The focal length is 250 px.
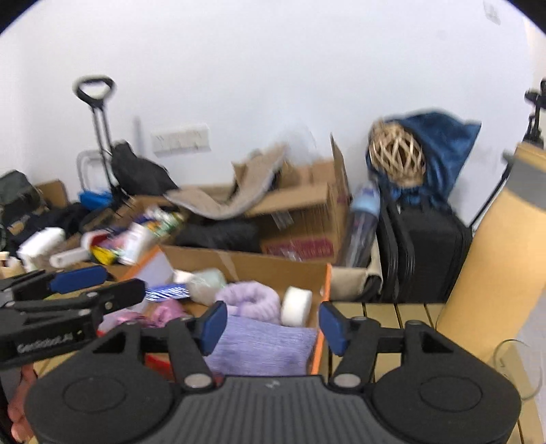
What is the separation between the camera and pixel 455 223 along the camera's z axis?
0.557 metres

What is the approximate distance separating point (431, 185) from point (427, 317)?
0.442 m

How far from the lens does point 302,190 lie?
524 mm

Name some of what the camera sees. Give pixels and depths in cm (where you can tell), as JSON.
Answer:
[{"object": "fluffy lilac band", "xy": [249, 301]}, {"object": "clear glass", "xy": [517, 369]}, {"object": "orange-edged cardboard box", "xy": [319, 290]}, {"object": "folded lilac knit cloth", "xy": [263, 348], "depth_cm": 29.7}, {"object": "black bag", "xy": [427, 253], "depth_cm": 54.3}, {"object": "white roll", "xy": [296, 306], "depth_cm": 34.3}]

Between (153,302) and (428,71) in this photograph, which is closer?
(153,302)

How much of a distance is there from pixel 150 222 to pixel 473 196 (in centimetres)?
115.9

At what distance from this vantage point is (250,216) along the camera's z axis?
49.5cm

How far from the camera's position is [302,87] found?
2.370 feet

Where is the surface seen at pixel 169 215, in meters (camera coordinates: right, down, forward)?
(-0.281, -0.086, 0.643)

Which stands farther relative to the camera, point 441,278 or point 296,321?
point 441,278

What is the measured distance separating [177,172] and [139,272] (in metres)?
0.667

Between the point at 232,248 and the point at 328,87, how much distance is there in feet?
2.087

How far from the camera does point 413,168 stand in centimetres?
63.8

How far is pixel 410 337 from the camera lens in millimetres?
74

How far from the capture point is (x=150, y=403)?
4.2 cm

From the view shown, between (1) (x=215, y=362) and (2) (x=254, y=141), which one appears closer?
(1) (x=215, y=362)

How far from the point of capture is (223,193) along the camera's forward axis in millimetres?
903

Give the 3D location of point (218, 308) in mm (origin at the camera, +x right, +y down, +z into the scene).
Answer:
(-27, 30, 119)
